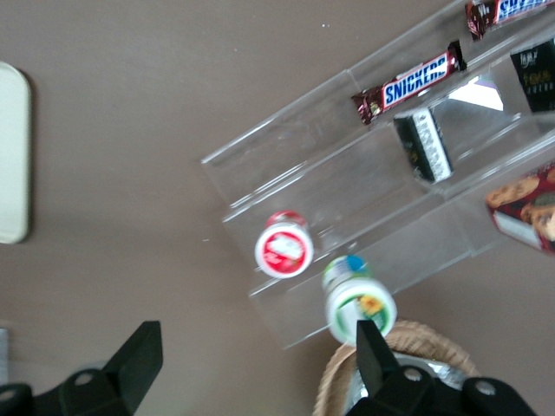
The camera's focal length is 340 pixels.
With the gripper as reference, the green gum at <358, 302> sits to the right.
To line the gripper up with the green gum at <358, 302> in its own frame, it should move 2.9 inches to the right and 1.5 inches down.
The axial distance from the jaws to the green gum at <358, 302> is 4.6 inches.
